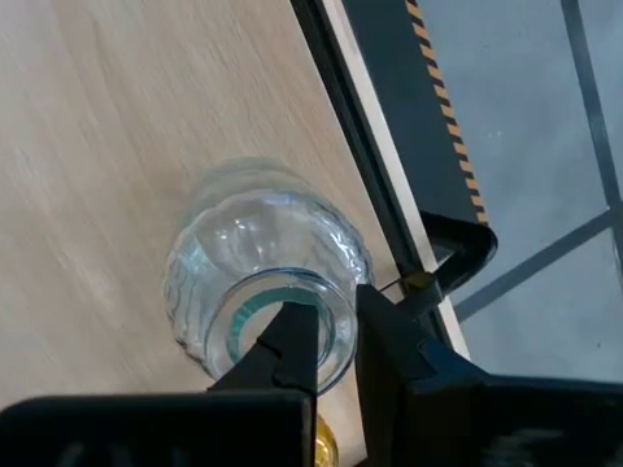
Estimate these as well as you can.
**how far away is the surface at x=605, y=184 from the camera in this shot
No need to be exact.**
1.62 metres

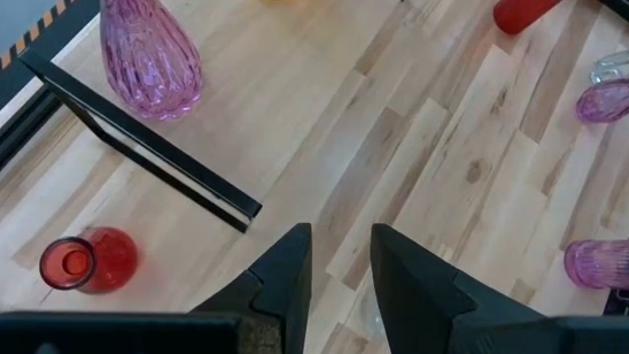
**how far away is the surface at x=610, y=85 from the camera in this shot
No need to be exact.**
0.52 metres

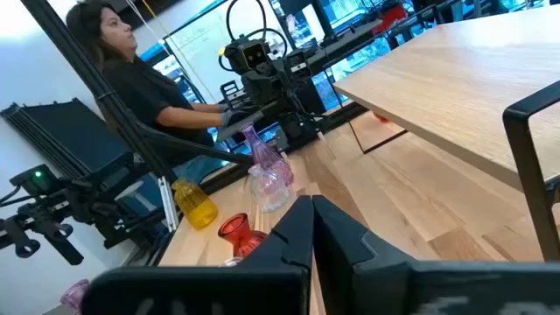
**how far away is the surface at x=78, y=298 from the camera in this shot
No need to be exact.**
0.32 metres

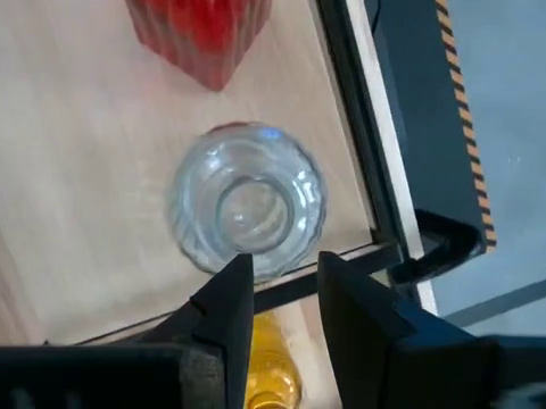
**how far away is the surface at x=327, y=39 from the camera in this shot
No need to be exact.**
0.34 metres

